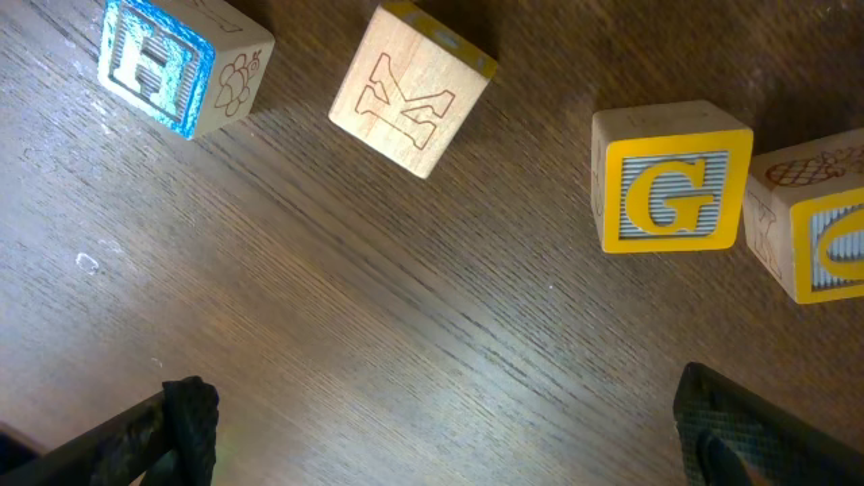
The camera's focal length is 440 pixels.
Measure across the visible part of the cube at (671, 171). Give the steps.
Real size ≈ 3.9 cm
Edge pixels: (670, 105), (674, 250)
Size in the image = √((674 − 670)² + (250 − 105)²) = 145 px
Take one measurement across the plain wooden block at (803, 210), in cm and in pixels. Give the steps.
Real size ≈ 4.2 cm
Edge pixels: (803, 145), (803, 303)
Size in the image = 303 − 145 = 158 px
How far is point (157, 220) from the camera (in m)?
0.180
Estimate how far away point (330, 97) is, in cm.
14.1
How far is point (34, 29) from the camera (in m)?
0.150
